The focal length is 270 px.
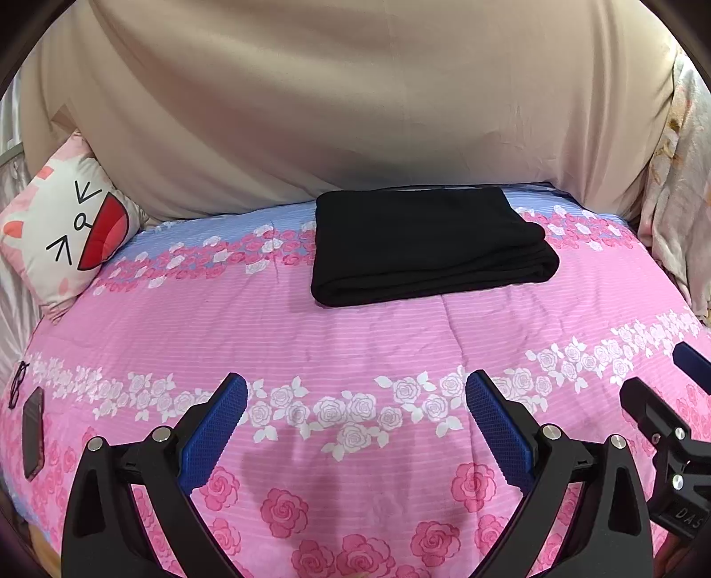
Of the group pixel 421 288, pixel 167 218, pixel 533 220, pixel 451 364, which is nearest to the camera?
pixel 451 364

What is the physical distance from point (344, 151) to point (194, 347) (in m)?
0.343

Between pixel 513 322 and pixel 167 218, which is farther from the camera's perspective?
pixel 167 218

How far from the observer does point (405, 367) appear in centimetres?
23.0

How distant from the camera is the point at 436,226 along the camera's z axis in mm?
313

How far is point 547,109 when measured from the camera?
291mm

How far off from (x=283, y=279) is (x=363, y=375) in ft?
0.561

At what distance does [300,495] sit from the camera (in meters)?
0.153

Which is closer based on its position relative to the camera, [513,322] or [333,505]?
[333,505]

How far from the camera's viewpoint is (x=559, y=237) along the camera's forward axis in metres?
0.360

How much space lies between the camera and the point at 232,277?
0.352m

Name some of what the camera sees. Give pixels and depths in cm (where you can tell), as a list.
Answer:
- black pants (427, 245): 29.3 cm
- beige sheet (356, 111): 31.4 cm
- pink rose-print bedspread (356, 338): 25.9 cm
- cat-face pillow (67, 227)
- dark phone (33, 431)

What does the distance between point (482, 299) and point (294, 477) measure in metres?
0.252

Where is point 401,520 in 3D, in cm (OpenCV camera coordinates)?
(2.9, 14.5, 13.3)

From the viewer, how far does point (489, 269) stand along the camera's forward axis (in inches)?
11.73

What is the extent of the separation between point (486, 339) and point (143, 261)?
595 millimetres

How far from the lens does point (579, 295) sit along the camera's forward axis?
10.46 inches

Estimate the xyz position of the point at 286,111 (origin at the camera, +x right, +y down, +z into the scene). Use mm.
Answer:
(-98, -261, 310)
